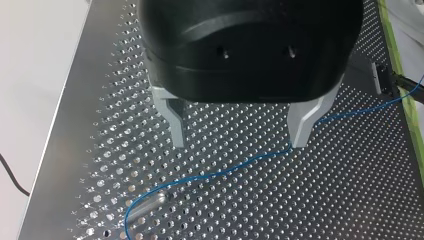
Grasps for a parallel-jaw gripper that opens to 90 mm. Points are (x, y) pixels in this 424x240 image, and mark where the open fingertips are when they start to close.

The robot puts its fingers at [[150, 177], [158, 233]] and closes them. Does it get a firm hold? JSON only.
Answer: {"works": true}

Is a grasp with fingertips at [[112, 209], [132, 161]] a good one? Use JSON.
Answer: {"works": false, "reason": "misses"}

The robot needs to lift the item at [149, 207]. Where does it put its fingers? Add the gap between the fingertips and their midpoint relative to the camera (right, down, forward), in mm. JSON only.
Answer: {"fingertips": [[147, 191], [155, 218]], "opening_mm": 27, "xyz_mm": [-61, 72, 290]}

